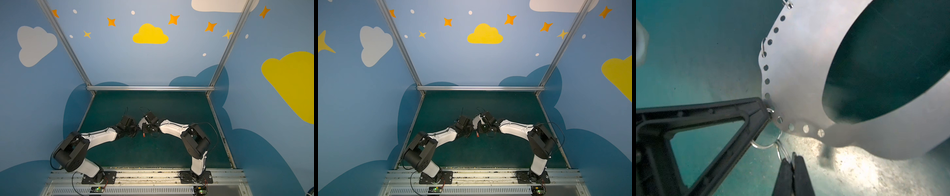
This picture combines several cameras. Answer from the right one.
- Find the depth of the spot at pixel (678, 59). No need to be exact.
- The camera is 9 inches from the spot at pixel (678, 59).
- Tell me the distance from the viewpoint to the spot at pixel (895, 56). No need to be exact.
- 4 inches.
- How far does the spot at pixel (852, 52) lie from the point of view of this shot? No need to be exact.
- Approximately 5 inches.
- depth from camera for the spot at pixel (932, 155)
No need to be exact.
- It's about 5 inches away.
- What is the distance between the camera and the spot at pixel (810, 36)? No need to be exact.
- Its depth is about 4 inches.
